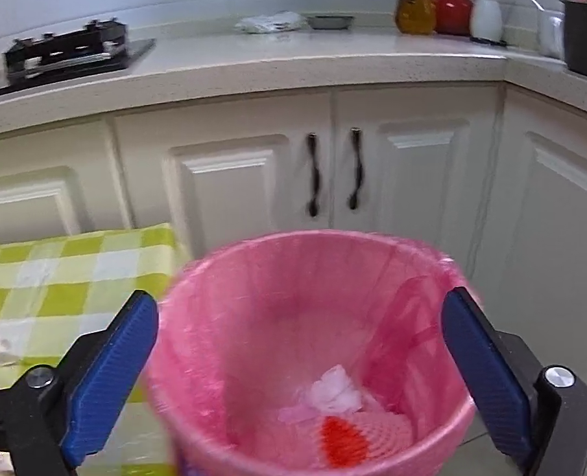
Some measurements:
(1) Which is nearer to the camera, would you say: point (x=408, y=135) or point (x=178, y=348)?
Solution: point (x=178, y=348)
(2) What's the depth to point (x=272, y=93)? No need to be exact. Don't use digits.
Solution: forty-nine centimetres
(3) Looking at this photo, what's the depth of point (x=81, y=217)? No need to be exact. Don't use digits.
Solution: fifty-two centimetres
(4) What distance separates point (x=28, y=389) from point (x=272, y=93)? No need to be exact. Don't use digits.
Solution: forty-eight centimetres
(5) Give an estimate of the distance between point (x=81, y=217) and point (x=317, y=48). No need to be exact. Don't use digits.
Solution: forty-two centimetres
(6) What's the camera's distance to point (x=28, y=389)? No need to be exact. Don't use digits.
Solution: seven centimetres
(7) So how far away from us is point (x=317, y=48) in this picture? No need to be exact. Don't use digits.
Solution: fifty-two centimetres
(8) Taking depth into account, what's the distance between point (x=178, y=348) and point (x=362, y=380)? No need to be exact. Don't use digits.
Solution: twenty-two centimetres
